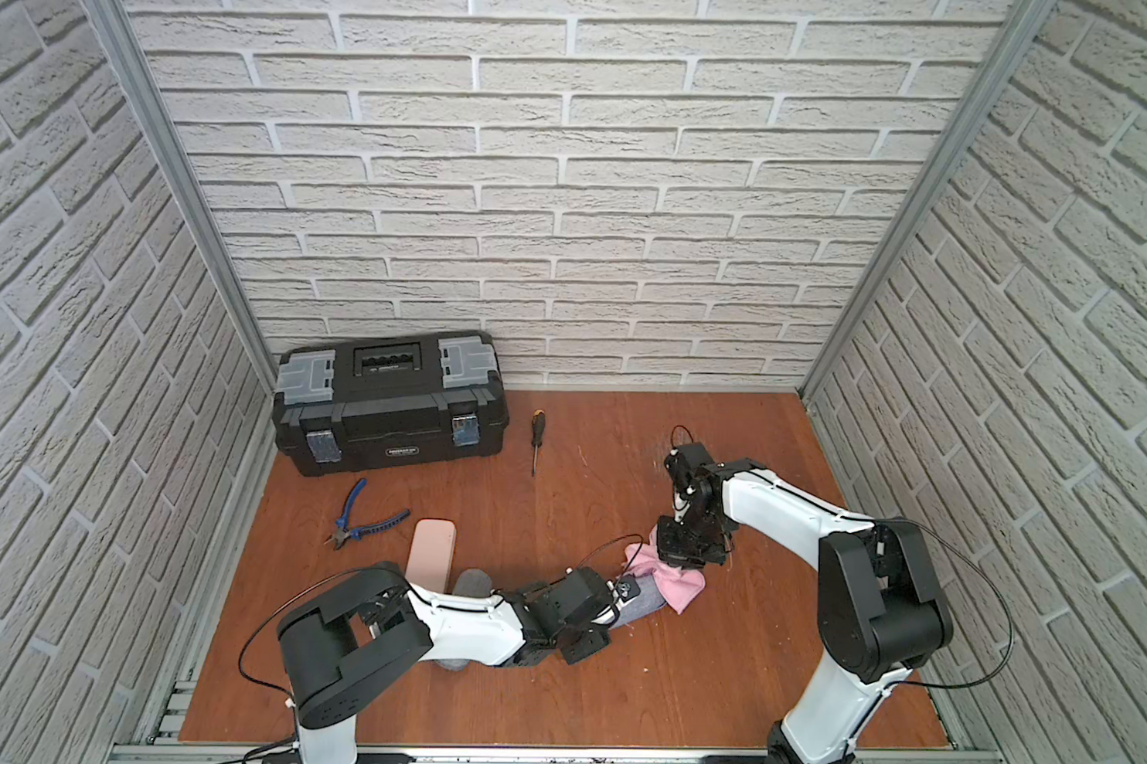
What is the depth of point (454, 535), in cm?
98.5
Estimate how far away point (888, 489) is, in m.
1.01
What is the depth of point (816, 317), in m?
1.13
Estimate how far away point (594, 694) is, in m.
0.84
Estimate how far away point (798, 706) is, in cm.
64.0
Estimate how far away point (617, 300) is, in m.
1.10
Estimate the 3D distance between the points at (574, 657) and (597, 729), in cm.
11.2
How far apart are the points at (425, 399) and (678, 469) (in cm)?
43.8
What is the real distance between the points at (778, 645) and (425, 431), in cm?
67.8
